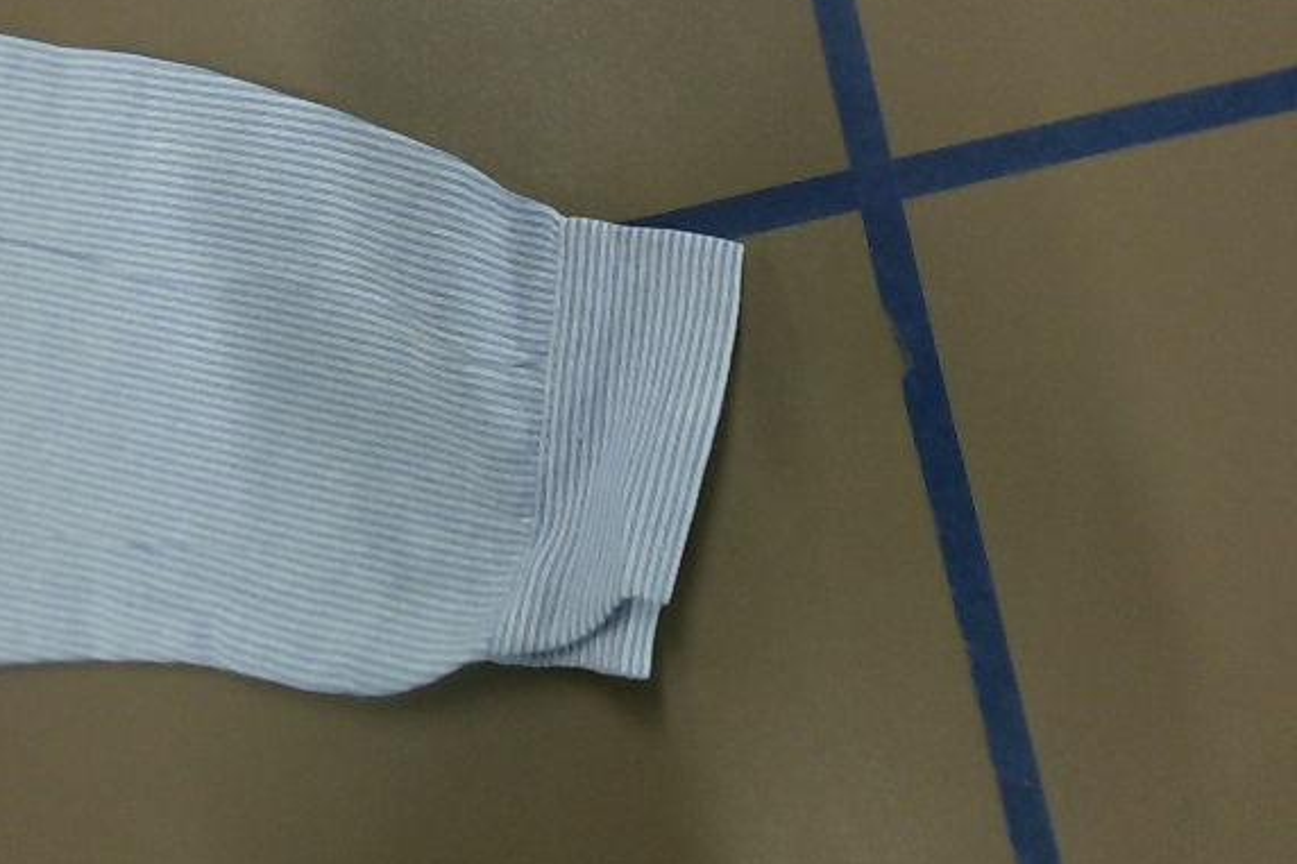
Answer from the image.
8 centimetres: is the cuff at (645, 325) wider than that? No.
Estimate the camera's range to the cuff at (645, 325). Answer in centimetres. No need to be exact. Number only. 25
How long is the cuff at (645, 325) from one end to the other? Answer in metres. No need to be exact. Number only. 0.10
